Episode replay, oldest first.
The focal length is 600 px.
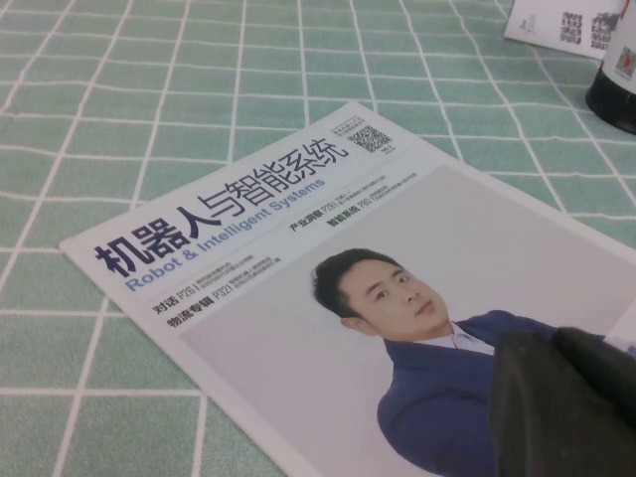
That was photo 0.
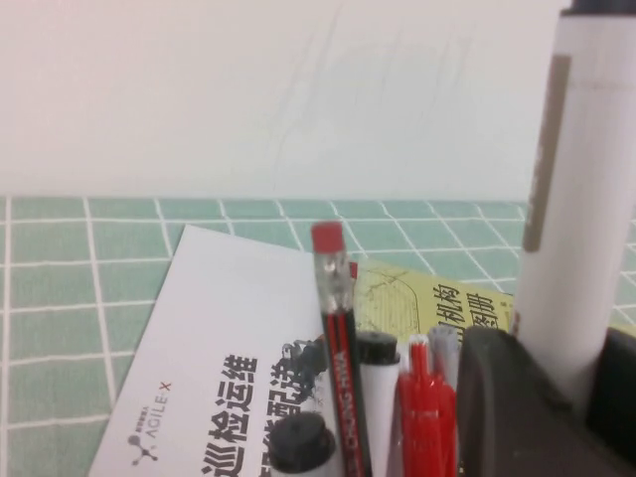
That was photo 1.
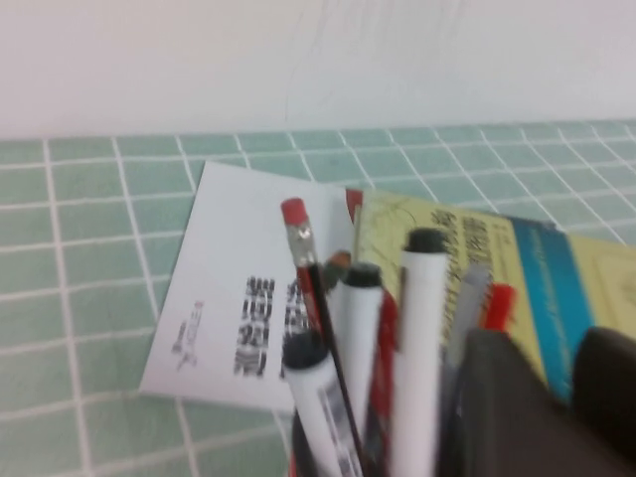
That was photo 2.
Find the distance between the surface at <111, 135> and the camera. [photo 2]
Its depth is about 48.2 centimetres.

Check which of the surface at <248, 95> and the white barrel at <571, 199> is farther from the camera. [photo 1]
I think the surface at <248, 95>.

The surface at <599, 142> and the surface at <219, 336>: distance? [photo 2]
Close to 45.1 centimetres.

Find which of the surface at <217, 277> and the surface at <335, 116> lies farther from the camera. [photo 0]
The surface at <335, 116>.

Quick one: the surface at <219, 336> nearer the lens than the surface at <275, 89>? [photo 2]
yes

